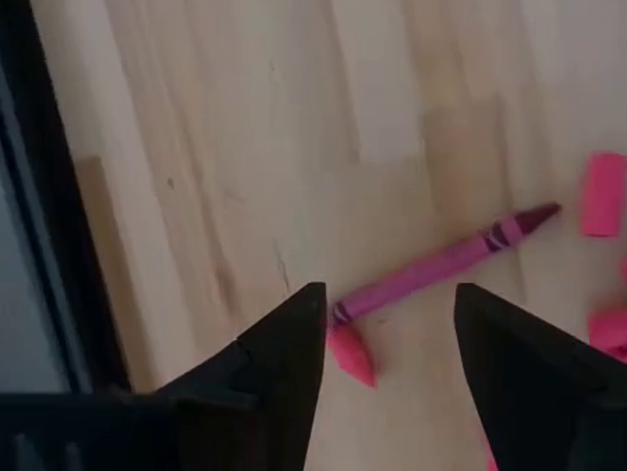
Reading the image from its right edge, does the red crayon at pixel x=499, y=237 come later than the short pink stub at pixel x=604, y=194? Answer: yes
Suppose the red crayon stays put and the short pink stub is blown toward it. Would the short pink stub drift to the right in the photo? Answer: no
